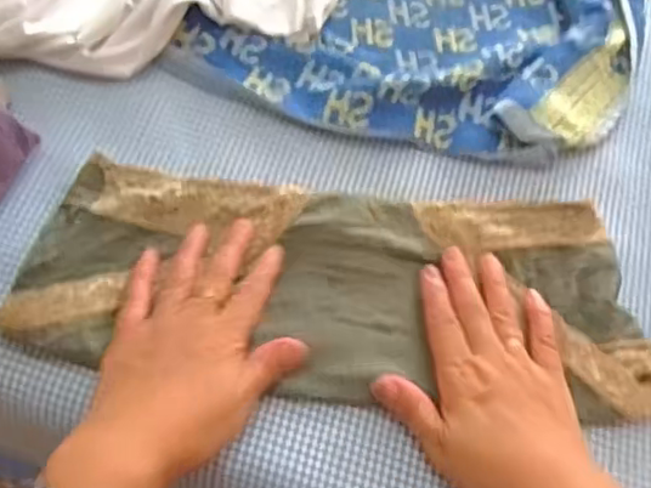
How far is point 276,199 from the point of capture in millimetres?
498

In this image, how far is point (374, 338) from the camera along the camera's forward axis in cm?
46.2

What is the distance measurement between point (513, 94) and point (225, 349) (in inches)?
11.26

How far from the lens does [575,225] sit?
507mm

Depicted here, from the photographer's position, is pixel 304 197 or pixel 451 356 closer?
pixel 451 356

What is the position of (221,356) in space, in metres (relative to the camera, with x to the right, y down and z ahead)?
(-0.058, 0.063, 0.419)

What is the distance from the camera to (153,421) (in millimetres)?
379

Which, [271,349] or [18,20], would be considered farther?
[18,20]

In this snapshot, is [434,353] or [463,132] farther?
[463,132]

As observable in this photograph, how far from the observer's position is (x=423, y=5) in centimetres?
60.8

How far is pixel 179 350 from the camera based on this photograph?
41.3 cm

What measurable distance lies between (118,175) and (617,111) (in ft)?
1.210

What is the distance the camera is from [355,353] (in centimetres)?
45.6

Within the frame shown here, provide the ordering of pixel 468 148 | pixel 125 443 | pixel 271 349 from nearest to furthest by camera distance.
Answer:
pixel 125 443, pixel 271 349, pixel 468 148

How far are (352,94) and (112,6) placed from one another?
0.184 metres

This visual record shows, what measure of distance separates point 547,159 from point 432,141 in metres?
0.083

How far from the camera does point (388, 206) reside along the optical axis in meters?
0.497

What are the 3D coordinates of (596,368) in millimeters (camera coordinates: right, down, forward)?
(166, 76, 460)

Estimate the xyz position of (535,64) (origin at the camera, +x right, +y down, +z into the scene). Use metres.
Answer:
(0.156, -0.134, 0.561)

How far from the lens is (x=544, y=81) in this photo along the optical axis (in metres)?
0.556

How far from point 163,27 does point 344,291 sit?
0.234 metres

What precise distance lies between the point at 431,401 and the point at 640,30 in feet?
1.209

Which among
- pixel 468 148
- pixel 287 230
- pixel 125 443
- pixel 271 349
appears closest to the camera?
pixel 125 443
